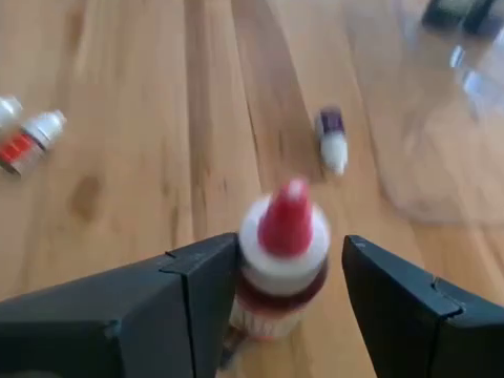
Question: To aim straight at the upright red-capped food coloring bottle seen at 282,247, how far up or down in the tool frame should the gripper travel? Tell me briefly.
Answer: Just 0.9 cm up.

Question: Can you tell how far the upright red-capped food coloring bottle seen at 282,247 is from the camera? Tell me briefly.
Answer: 9.2 cm, roughly.

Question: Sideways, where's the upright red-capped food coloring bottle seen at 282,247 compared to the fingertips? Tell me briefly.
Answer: 0.5 cm left, more or less.

